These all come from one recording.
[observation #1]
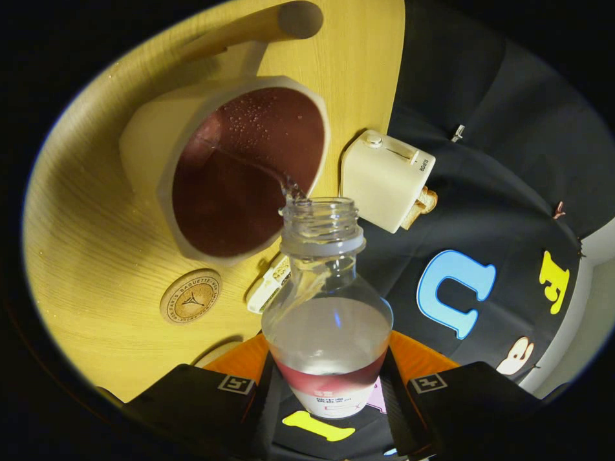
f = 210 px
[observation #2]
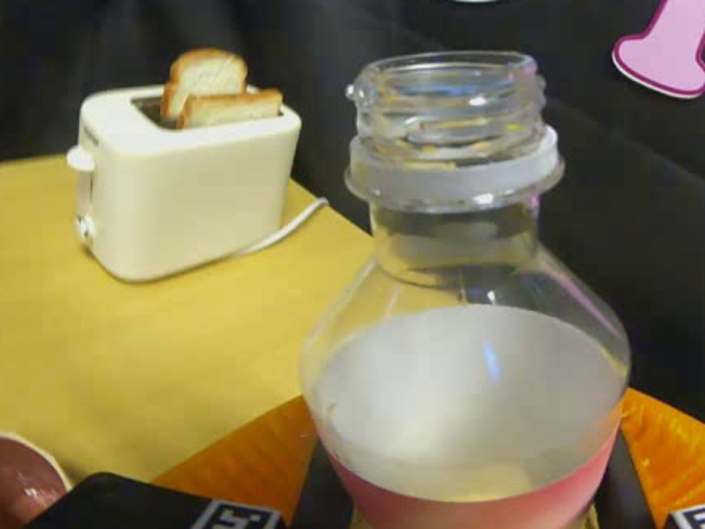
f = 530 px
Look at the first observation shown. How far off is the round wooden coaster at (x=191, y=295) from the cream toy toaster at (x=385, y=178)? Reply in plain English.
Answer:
I get 35 centimeters.
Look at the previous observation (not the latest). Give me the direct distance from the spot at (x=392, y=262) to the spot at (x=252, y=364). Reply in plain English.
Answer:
Estimated: 62 centimeters.
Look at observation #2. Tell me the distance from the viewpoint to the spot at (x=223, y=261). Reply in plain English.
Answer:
Maybe 56 centimeters.
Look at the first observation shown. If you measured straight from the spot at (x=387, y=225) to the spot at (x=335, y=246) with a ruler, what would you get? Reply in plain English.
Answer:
It comes to 40 centimeters.
